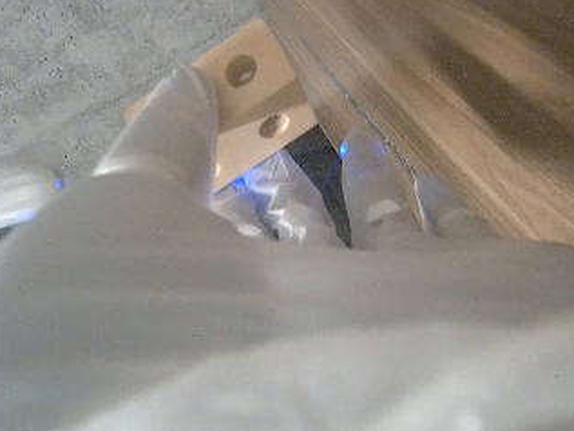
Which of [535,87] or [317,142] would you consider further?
[317,142]

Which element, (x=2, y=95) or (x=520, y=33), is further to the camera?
(x=2, y=95)

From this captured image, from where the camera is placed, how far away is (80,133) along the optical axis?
83.8 centimetres

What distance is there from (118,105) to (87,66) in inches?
3.44

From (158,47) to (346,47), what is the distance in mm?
509

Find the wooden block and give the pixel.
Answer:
(256, 82)

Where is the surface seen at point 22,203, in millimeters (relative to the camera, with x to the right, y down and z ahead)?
(-78, -3, 125)

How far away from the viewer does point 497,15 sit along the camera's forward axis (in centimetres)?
16.2

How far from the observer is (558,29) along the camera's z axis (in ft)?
0.44

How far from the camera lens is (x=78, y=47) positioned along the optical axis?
0.74m

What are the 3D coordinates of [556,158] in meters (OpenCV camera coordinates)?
(0.118, -0.023, 0.168)

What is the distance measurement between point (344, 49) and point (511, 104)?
9.76 inches

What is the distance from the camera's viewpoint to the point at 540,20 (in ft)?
0.47

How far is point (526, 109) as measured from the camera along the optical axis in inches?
6.80

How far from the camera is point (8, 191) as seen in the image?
0.12m

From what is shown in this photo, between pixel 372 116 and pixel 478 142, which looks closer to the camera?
pixel 478 142

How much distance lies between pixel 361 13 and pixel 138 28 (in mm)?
569

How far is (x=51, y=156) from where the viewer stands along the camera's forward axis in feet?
2.79
